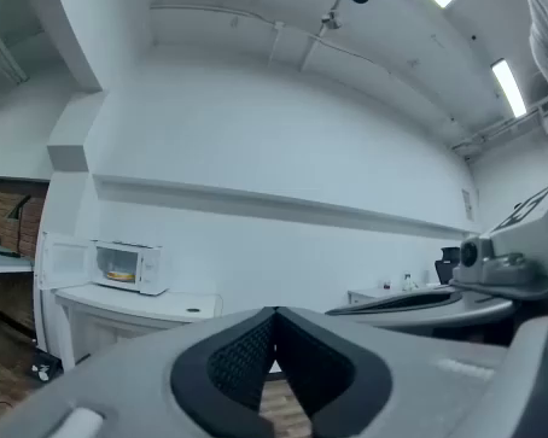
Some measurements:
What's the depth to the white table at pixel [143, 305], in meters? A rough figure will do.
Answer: Maybe 0.68 m.
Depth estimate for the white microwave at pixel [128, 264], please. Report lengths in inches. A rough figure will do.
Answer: The depth is 42 in.
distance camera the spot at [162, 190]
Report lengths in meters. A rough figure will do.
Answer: It's 1.30 m away.
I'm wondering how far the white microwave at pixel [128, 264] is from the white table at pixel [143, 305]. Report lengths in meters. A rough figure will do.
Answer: Roughly 0.57 m in a straight line.
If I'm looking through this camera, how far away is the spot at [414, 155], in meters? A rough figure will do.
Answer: About 2.03 m.
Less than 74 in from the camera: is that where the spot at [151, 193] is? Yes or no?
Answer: Yes
